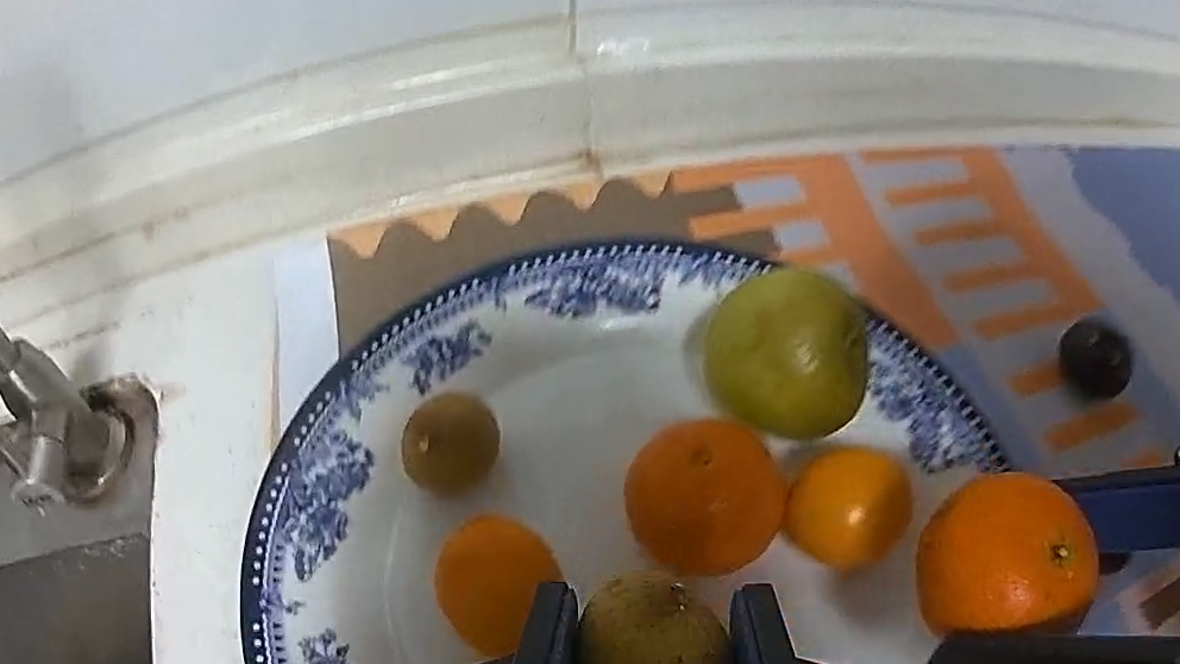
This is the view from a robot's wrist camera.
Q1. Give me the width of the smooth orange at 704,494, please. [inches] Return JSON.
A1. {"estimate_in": 1.5}

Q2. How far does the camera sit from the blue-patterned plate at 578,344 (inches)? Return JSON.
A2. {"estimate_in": 9.0}

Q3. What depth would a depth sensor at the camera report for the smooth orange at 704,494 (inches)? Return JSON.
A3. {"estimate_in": 6.8}

